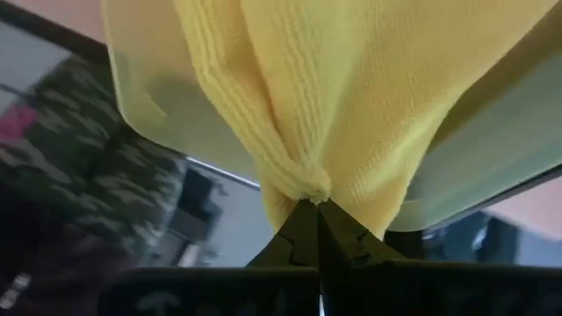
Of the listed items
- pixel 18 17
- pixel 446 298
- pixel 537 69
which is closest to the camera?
pixel 446 298

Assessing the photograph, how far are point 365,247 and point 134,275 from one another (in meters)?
0.05

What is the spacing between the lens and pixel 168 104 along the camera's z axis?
0.17 metres

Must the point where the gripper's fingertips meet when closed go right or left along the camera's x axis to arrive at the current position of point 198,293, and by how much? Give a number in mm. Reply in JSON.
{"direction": "left", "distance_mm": 21}

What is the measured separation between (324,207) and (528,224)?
0.25 metres

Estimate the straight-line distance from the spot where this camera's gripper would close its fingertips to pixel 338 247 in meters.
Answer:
0.04

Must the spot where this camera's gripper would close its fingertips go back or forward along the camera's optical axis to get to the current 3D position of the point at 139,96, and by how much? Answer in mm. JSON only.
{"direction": "forward", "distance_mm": 42}

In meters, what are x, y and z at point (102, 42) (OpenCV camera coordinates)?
(-0.126, -0.082, 0.198)

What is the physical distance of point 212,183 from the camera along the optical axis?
1039 millimetres

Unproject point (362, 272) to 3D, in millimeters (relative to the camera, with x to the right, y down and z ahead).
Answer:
(16, 22, 56)

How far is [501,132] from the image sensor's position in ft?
0.46

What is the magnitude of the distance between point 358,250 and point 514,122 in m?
0.12

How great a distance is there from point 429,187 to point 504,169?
1.63 inches

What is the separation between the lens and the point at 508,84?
14.1 cm

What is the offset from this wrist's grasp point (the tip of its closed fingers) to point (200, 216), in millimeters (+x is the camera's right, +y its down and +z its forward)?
(-292, 176, 878)

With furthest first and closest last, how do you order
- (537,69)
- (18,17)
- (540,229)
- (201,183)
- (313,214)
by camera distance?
(201,183) > (540,229) > (18,17) > (537,69) > (313,214)

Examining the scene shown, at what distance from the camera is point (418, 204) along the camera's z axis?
0.586ft

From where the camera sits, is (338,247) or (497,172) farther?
(497,172)

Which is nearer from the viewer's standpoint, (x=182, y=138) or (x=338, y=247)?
(x=338, y=247)

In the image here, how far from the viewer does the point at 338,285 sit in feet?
0.23

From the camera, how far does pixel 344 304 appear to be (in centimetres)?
6.5

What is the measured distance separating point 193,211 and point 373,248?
98.0cm

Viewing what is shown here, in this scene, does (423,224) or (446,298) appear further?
(423,224)

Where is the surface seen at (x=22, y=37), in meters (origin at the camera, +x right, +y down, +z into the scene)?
(-0.192, -0.091, 0.209)

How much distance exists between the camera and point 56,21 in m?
0.19

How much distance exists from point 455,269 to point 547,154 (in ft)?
0.42

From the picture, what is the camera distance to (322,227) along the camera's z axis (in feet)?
0.27
